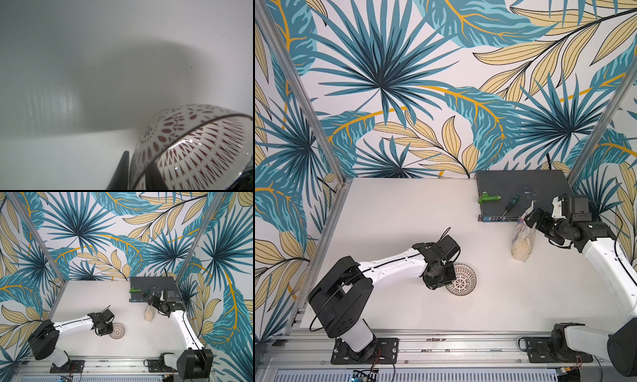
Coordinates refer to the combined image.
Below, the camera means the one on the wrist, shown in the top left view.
From the end effector fingertips to the bowl at pixel <198, 139> it is 81 mm.
